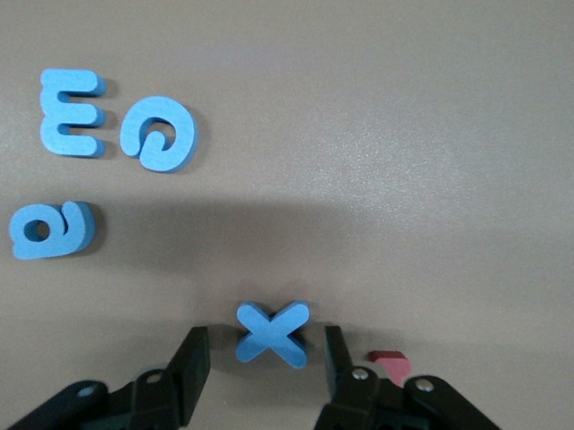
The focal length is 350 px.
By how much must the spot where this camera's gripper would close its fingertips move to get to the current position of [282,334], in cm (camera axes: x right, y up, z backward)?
(0.8, 0.8, 1.3)

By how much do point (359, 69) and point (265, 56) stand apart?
42mm

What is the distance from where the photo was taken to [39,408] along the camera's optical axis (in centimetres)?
9.8

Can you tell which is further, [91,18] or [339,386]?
[91,18]

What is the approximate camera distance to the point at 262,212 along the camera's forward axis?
15.5 centimetres

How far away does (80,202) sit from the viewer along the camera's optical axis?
15.3 cm

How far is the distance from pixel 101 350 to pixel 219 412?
61 millimetres

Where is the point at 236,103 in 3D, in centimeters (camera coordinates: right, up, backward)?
(-2.3, 5.0, -15.3)

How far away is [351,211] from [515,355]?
100 millimetres

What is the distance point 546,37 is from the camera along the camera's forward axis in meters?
0.15

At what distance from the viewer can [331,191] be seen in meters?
0.15

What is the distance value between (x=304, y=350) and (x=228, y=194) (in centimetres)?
7.7

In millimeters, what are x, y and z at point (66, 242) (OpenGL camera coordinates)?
(-96, -11, -149)

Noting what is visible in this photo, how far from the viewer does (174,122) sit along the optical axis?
5.80 inches

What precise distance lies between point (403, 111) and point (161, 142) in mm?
106

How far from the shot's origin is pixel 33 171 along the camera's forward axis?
0.16 m

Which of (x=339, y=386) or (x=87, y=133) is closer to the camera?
(x=339, y=386)

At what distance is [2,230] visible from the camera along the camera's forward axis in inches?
6.19

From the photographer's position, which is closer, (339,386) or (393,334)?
(339,386)

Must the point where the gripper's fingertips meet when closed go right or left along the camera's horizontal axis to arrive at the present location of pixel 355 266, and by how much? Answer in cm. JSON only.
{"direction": "right", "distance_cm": 4.1}

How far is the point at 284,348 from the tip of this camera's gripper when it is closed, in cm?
1.6

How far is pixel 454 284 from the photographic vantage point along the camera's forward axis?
156 millimetres

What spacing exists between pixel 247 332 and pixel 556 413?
14.5cm

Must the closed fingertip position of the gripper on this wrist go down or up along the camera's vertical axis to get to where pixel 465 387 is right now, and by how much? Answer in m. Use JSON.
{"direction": "down", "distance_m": 0.019}

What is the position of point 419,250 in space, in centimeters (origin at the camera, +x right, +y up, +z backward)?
(5.8, -1.5, -15.5)
